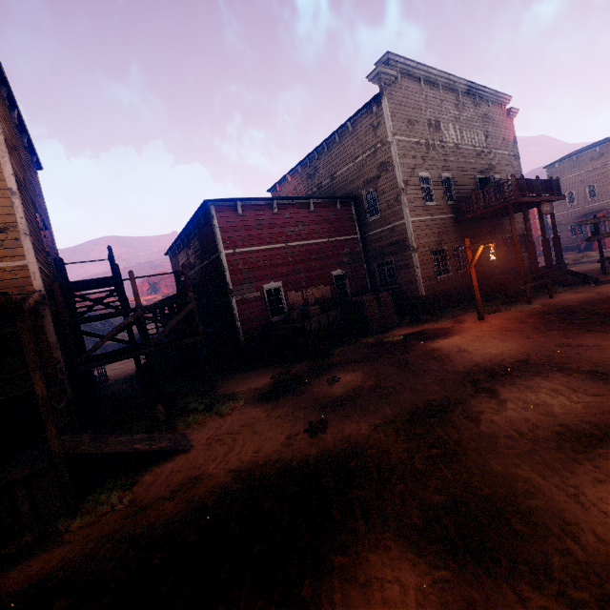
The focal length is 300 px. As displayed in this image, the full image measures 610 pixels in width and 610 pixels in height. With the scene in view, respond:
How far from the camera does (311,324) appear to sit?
1161cm

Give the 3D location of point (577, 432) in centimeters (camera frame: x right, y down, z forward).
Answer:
(390, 182, 437)

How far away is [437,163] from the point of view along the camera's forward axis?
16.5 metres

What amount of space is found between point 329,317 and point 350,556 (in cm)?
978

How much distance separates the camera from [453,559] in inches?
115

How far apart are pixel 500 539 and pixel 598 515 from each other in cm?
103

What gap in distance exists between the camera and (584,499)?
10.6 ft

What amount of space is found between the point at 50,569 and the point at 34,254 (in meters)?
7.37

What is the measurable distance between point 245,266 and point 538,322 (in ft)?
36.6

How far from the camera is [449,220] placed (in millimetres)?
16812

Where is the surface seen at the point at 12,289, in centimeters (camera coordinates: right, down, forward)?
(-738, -40, 771)

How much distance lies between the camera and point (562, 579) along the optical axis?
2551 mm

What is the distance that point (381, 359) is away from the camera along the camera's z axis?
10.1 metres

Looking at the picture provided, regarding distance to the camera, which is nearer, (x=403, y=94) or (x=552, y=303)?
(x=552, y=303)

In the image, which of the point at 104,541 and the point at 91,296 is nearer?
the point at 104,541

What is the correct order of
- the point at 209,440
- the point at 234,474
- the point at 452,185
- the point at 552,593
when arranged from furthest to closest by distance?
the point at 452,185, the point at 209,440, the point at 234,474, the point at 552,593

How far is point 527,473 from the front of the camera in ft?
12.4

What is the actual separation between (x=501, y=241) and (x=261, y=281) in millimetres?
16373

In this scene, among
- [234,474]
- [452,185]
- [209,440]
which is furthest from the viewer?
[452,185]

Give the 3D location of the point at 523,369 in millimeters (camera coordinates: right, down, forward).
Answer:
(4931, 1450, 6875)

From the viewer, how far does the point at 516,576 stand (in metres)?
2.65

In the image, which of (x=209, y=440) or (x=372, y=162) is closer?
(x=209, y=440)

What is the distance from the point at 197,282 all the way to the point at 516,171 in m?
23.1
